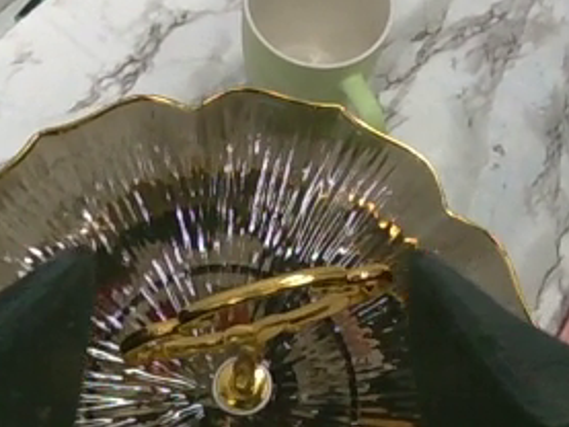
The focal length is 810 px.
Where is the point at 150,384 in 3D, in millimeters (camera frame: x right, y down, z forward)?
(-37, 47, 227)

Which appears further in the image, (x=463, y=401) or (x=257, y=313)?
(x=257, y=313)

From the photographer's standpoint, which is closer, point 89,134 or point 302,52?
point 89,134

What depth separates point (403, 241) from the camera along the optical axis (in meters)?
0.237

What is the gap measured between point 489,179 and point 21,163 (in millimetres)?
349

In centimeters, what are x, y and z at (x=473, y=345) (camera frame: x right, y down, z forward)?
(2.3, 1.6, 9.9)

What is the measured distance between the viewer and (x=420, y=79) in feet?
1.723

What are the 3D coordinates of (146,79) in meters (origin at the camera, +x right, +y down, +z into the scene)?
(-0.088, -0.086, 0.512)

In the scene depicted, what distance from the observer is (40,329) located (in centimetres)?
11.9

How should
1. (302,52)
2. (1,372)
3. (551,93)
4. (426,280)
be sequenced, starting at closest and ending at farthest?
1. (1,372)
2. (426,280)
3. (302,52)
4. (551,93)

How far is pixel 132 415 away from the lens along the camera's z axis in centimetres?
22.4

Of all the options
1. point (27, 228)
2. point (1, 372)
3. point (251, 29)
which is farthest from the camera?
point (251, 29)

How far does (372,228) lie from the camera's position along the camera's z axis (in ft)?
0.782

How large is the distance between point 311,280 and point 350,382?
0.032 meters

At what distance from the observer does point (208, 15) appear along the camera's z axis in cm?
52.8

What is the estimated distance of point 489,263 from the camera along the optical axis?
0.761 ft

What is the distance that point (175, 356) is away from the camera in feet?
0.747

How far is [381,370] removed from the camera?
234 millimetres

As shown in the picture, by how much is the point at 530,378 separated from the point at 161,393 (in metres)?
0.155

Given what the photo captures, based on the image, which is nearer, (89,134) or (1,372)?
(1,372)

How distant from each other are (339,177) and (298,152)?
0.047ft

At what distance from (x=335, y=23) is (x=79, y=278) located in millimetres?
349

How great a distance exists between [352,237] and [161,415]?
0.242 feet
